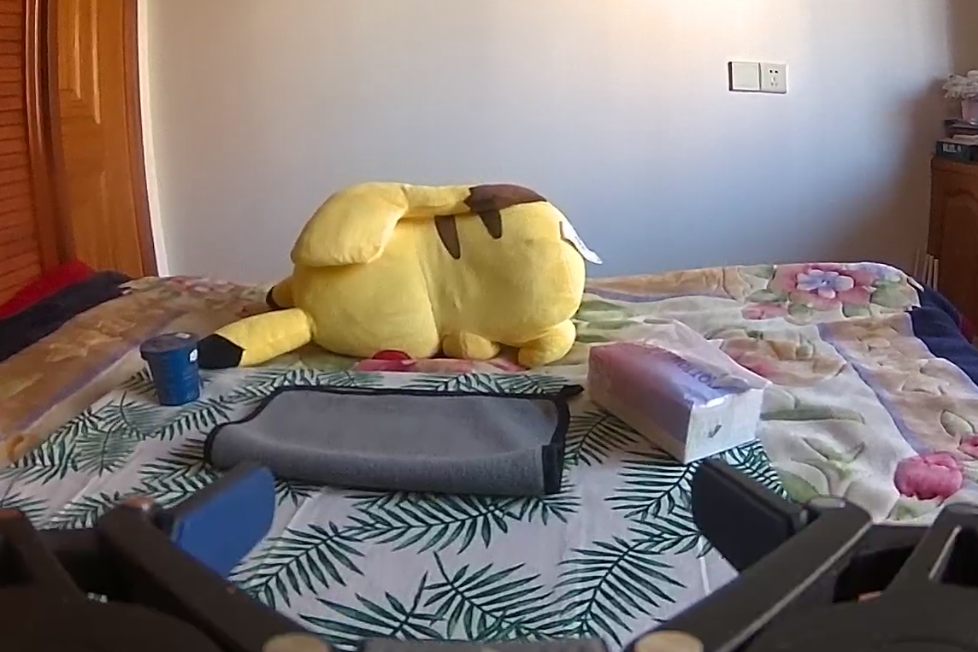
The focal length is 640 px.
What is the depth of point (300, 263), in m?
0.771
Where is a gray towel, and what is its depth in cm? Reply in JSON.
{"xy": [466, 443], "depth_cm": 51.9}
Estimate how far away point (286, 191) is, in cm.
187.9
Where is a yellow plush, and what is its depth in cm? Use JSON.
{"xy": [414, 270], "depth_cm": 78.3}
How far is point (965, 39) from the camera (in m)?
1.379
